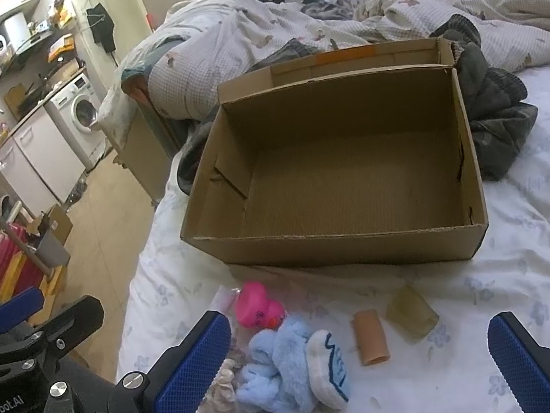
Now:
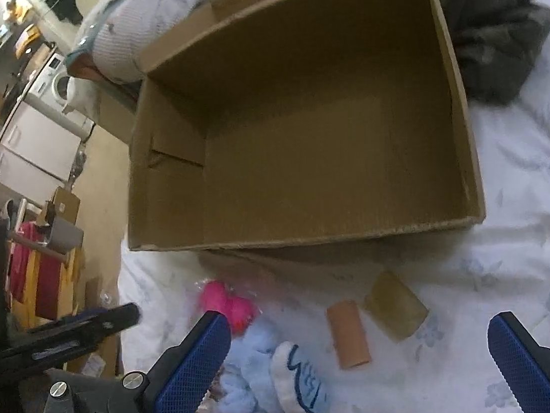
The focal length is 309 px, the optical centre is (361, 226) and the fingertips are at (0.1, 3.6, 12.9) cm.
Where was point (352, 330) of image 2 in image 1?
[373, 333]
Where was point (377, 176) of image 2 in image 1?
[399, 219]
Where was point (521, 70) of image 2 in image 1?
[510, 153]
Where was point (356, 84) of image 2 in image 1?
[385, 152]
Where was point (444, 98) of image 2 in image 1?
[453, 168]
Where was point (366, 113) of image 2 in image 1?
[391, 173]
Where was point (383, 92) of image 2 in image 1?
[406, 160]
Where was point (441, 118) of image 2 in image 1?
[451, 179]
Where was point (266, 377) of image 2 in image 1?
[300, 356]
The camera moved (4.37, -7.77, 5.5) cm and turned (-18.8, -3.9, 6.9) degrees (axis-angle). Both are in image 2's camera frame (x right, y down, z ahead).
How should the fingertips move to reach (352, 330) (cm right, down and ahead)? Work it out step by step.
In image 1: (373, 333)
Lens distortion: small
Corrected for the turn = (373, 333) rotated by (18.8, 3.9, -6.9) degrees = (399, 225)
Shift in y = 225 - 330 = -105 px
Pixels from centre = 225 - 226 = -1 px
Depth = (focal length * move down - pixels from centre * move ahead) / shift = (309 * (-7.77) - (-1) * 5.5) / (-105) = (-2400.93 - (-5.5)) / (-105) = -2395.43 / (-105) = 22.8 cm
Right of the camera ≈ -0.7 cm
Down from the camera ≈ 8.0 cm
From the fingertips = (right, down, depth) - fingertips = (-0.7, 8.0, 22.8) - (0.1, 3.6, 12.9) = (-0.8, 4.4, 9.9) cm
Would closing now pinch that exact spot? no
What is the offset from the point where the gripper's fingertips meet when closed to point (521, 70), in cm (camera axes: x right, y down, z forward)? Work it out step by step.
In image 1: (510, 153)
Lens distortion: too large to triangulate
Depth ≈ 23.4 cm
Right of the camera ≈ 14.9 cm
Down from the camera ≈ -14.6 cm
From the fingertips = (right, down, depth) - fingertips = (14.9, -14.6, 23.4) - (0.1, 3.6, 12.9) = (14.8, -18.2, 10.5) cm
Would closing now pinch that exact spot? no
